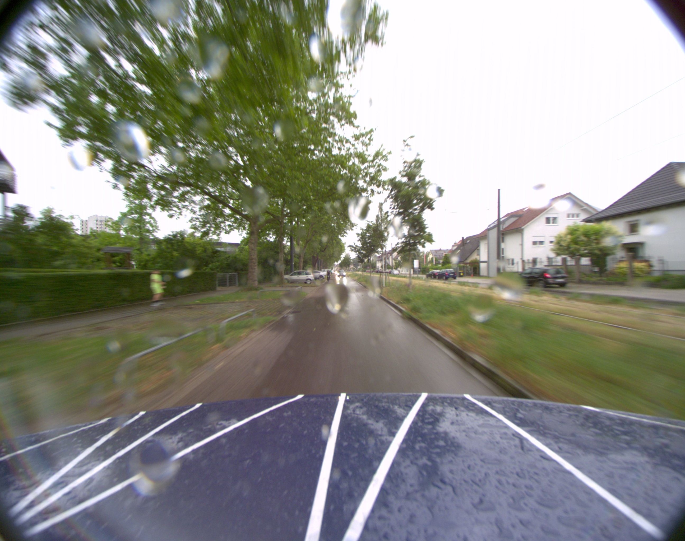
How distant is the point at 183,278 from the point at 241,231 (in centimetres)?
1327

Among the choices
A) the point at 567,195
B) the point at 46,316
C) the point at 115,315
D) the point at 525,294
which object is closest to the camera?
the point at 46,316

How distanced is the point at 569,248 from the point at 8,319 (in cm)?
3487

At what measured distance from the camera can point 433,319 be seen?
21.7 feet

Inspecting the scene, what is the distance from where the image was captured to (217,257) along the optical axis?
2611cm

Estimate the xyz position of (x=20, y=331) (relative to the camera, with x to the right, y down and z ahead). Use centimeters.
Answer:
(-939, 168, 698)

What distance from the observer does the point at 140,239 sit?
27497 mm

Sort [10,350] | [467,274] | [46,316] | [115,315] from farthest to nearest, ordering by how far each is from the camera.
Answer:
[467,274], [115,315], [46,316], [10,350]

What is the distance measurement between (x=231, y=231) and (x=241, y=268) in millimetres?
4212

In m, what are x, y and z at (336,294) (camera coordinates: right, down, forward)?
(-0.52, 1.47, 16.23)

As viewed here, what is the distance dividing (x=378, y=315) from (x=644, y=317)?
8.47 metres

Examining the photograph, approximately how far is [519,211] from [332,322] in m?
45.4

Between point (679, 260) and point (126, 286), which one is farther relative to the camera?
point (679, 260)

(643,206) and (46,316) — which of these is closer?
(46,316)

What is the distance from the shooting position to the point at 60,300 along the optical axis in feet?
26.7

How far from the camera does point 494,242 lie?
37055 millimetres

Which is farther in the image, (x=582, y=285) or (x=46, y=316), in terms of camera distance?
(x=582, y=285)

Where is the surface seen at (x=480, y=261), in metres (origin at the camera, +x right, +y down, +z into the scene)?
(22.42, -1.84, 39.49)

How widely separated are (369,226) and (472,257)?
3374cm

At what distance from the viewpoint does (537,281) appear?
63.3 ft

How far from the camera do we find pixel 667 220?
2044 cm

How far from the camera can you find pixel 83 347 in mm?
4979

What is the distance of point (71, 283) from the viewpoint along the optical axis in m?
8.40
